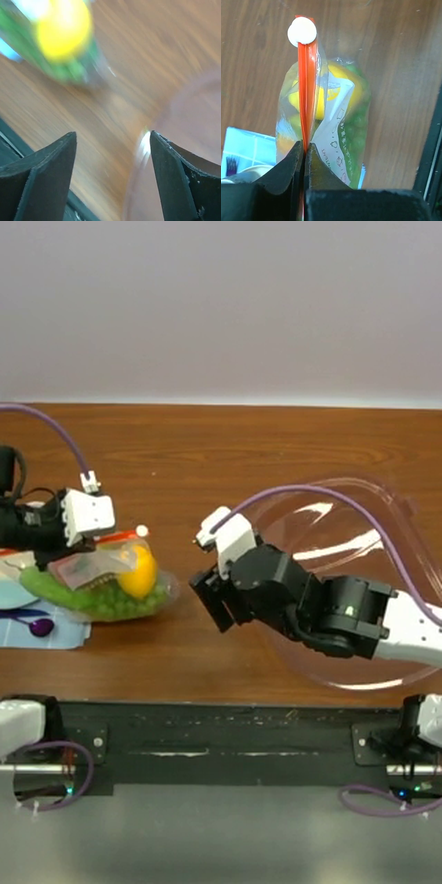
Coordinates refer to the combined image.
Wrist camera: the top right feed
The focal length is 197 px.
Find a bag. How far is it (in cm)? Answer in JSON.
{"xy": [346, 127], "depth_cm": 19.2}
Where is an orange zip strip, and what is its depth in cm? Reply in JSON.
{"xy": [305, 82], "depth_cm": 12.0}
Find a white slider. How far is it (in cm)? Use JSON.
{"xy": [302, 31], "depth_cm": 11.6}
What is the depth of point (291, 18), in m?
0.407
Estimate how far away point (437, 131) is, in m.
0.355
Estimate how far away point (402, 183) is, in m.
0.369
